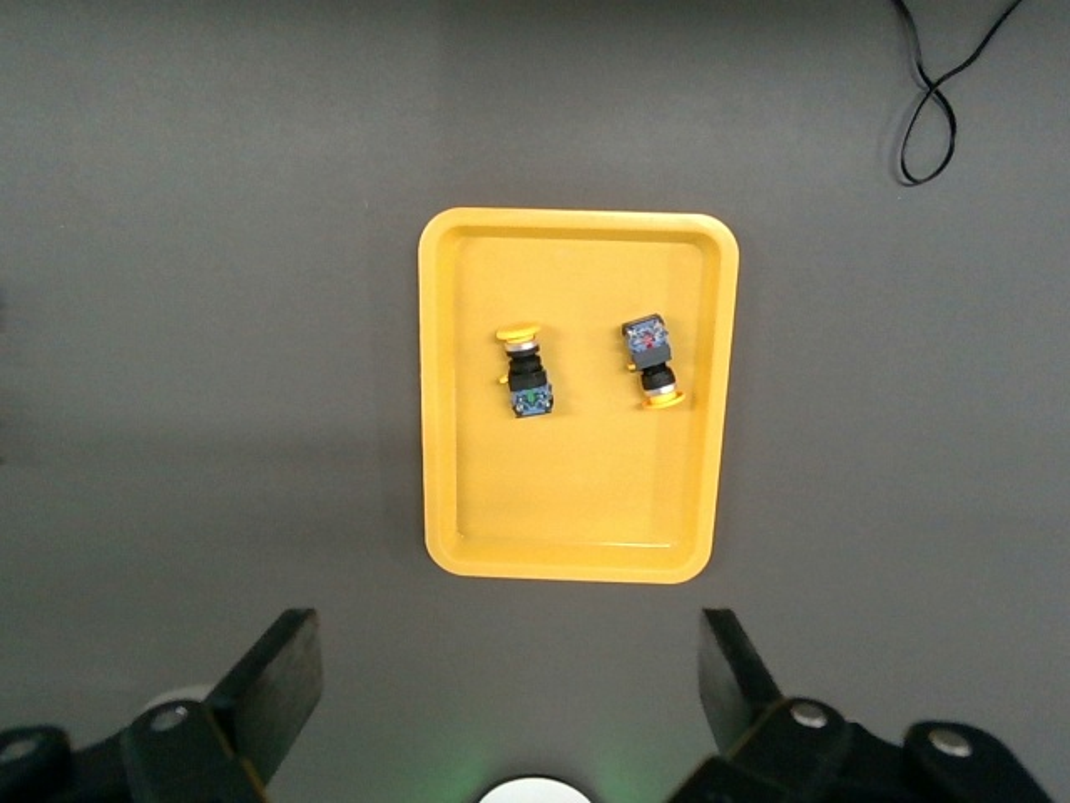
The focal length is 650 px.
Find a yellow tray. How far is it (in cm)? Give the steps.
Position in the image: (569, 487)
Edges: (566, 579), (580, 211)
Size in pixels = √((580 − 566)² + (579 − 211)²) = 368 px
True size ≈ 33.6 cm
Depth = focal length × true size ÷ size in pixels = 650 × 33.6 ÷ 368 = 59.3 cm
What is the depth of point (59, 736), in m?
0.100
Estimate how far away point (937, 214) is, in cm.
54.3
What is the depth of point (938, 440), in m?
0.591
